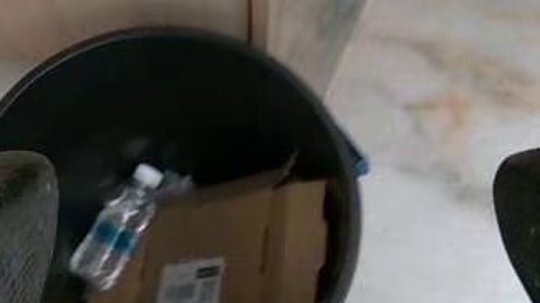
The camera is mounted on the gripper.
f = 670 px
> Using clock directions with 12 straight ahead, is the small bottle located at [103, 254] nearer 3 o'clock or 9 o'clock for someone in front of the camera facing it?
3 o'clock.
> Where, left or right, would the small bottle located at [103, 254] be in a left-right mirrored copy of the picture?
Right.
